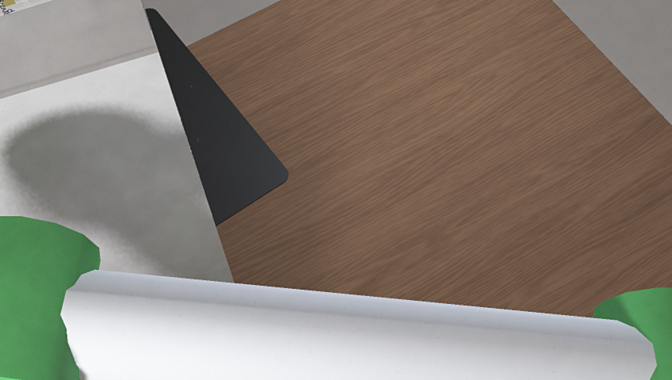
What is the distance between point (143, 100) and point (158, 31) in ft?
2.687

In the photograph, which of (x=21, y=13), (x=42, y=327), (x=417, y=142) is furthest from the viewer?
(x=417, y=142)

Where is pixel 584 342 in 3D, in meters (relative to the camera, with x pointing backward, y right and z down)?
(-0.723, 0.199, 0.122)

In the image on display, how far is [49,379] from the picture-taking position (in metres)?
0.600

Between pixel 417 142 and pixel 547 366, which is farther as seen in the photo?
pixel 417 142

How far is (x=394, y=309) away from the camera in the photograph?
2.289ft

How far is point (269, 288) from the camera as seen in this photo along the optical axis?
27.25 inches

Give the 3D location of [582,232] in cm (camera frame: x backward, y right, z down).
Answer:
(-133.5, 36.5, 6.3)

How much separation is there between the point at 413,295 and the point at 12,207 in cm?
64.0

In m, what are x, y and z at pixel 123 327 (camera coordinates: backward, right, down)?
(-0.631, -0.149, 0.096)

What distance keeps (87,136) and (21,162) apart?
0.060 metres

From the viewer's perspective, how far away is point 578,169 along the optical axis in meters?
1.387

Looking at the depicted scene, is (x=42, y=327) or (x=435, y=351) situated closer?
(x=42, y=327)

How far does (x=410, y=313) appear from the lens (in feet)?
2.294

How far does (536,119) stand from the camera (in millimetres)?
1431

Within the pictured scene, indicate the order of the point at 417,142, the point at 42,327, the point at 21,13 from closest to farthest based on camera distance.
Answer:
the point at 42,327 < the point at 21,13 < the point at 417,142

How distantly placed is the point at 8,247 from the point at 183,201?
300mm

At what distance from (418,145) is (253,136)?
0.260 m

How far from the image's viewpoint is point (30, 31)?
2.368 ft

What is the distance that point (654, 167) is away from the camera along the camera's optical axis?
138.4 cm

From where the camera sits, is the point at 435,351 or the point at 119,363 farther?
the point at 435,351

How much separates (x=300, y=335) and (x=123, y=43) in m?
0.269

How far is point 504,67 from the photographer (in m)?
1.481
